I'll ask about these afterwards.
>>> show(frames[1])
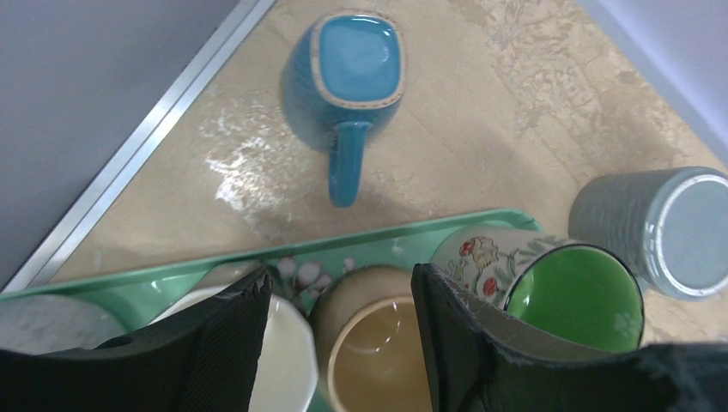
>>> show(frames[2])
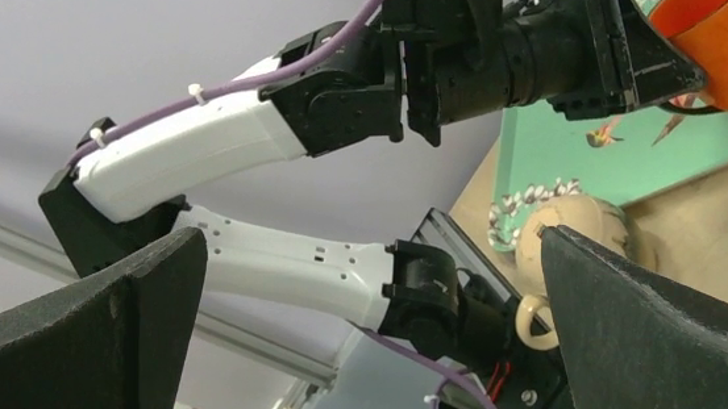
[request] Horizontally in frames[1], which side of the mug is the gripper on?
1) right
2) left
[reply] 2)
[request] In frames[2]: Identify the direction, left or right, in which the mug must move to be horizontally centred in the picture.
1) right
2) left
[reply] 2)
